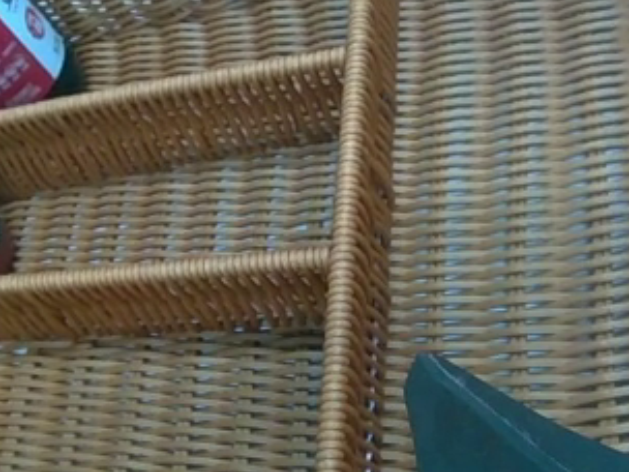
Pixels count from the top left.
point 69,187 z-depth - 38.7 centimeters.
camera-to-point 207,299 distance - 29.8 centimeters.
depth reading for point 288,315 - 30.3 centimeters.
